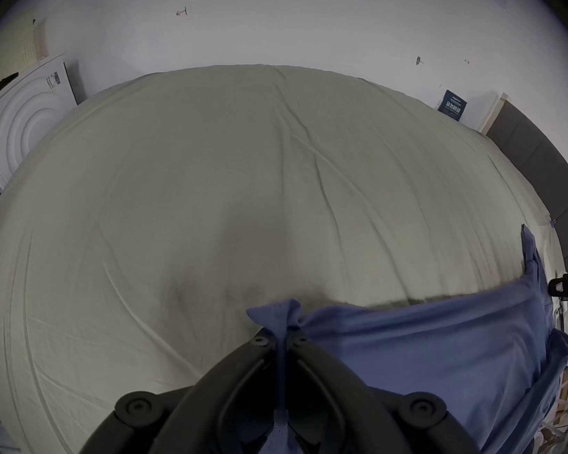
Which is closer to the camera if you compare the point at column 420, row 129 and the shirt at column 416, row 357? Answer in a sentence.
Comparing the point at column 420, row 129 with the shirt at column 416, row 357, the nearer to the camera is the shirt at column 416, row 357.

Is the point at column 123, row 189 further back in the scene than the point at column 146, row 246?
Yes

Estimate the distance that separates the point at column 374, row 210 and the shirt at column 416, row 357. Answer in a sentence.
The shirt at column 416, row 357 lies at a distance from the point at column 374, row 210 of about 14.9 centimeters.

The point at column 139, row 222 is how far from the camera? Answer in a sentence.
The range from the camera to the point at column 139, row 222 is 13.8 centimeters.

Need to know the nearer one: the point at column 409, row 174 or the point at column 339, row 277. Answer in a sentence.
From the camera's viewpoint, the closer of the point at column 409, row 174 and the point at column 339, row 277 is the point at column 339, row 277.

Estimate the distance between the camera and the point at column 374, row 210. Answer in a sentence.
The point at column 374, row 210 sits 17.1 centimeters from the camera.

